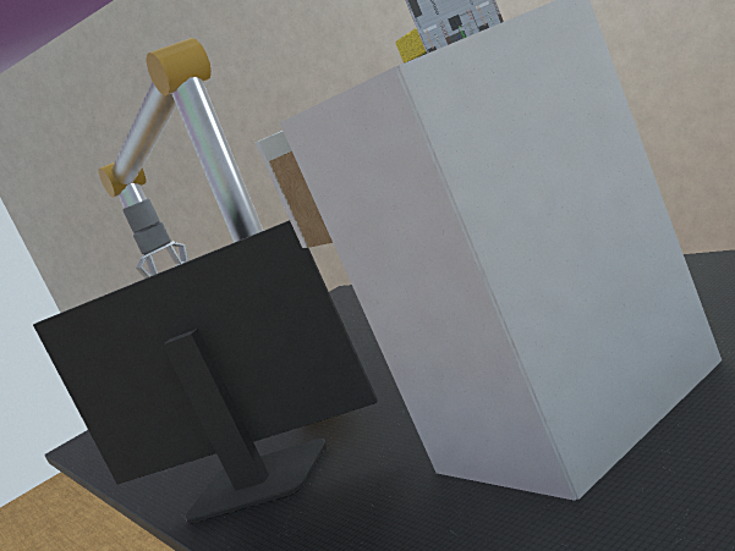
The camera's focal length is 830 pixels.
**Question:** Give me the depth of the spot at pixel (301,249). (in m)
**Answer:** 1.238

**Question:** Give me the depth of the monitor at (213,368). (in m)
**Answer:** 1.319

**Question:** Give me the depth of the spot at pixel (550,172). (in m)
**Answer:** 0.947

**Question:** Give me the depth of the spot at pixel (399,286). (in m)
**Answer:** 1.007

**Question:** Give me the depth of the spot at pixel (267,463). (in m)
**Answer:** 1.418

**Question:** Give me the depth of the spot at pixel (613,430). (in m)
**Answer:** 0.973

**Question:** Looking at this photo, what's the depth of the spot at pixel (480,461), in m?
**Answer:** 1.045

